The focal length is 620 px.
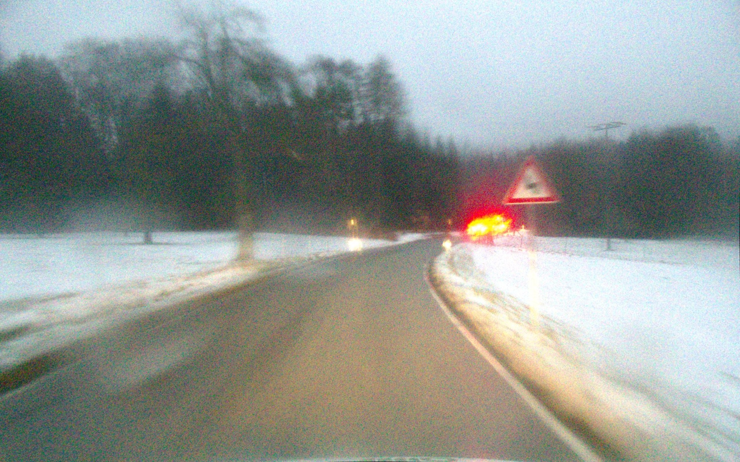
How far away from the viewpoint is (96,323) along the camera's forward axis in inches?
475

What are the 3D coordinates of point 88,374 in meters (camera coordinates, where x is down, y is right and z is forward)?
(1.68, -3.44, 7.45)

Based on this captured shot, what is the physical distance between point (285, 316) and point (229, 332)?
1720 millimetres

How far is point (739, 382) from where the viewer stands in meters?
7.48

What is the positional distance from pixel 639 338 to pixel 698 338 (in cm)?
180

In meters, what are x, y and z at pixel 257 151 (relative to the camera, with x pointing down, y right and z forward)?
(-3.56, -5.83, 30.50)

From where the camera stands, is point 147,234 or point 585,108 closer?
point 585,108

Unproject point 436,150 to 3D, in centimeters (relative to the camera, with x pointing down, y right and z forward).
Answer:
(-119, 98, 1012)

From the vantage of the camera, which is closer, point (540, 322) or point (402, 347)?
point (402, 347)

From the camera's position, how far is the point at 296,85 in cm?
2676

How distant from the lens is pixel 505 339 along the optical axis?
374 inches

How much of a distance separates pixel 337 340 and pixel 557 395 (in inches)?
137

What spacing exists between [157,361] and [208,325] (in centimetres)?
303

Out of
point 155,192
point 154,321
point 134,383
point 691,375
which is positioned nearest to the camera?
point 134,383

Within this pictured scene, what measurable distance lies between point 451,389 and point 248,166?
25.4 m

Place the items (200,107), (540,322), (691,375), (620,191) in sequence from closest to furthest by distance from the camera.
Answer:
(691,375) < (620,191) < (540,322) < (200,107)

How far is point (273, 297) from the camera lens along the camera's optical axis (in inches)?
597

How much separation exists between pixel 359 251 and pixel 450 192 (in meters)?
36.4

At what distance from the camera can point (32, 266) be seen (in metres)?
23.0

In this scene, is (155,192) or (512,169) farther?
(155,192)

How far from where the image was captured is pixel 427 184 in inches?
398

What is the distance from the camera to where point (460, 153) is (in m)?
10.00

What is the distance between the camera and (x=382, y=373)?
6807 mm
